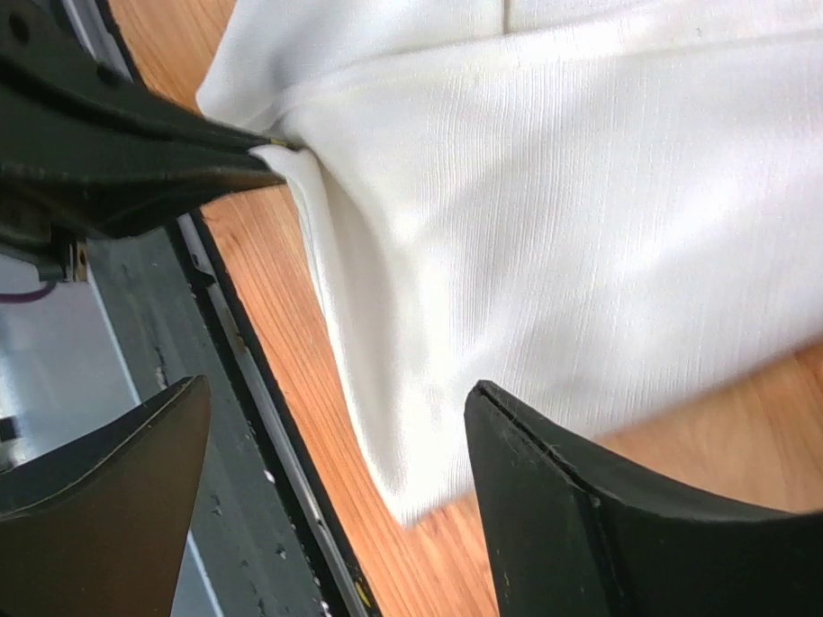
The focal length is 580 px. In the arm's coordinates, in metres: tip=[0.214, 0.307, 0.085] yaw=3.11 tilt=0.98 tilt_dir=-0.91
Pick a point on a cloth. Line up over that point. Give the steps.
Cloth: at (601, 176)
Where the gripper would land: (467, 347)
Error right in the image: about 0.039 m
Error up in the image: about 0.053 m
Image right, in the arm's axes = (cos(yaw), sin(yaw)) = (cos(3.11), sin(3.11)) = (-1.000, 0.032)
Image up, in the arm's axes = (-sin(yaw), cos(yaw)) = (-0.032, -1.000)
Move = error right * image right + error up * image up = 0.039 * (-1.000, 0.032) + 0.053 * (-0.032, -1.000) = (-0.041, -0.052) m
New position = tip + move = (0.214, 0.307) + (-0.041, -0.052) = (0.173, 0.255) m
Length of the move = sqrt((-0.041)^2 + (-0.052)^2) = 0.066 m
Lined up before moving (within 0.02 m)? 0.066 >= 0.02, so no
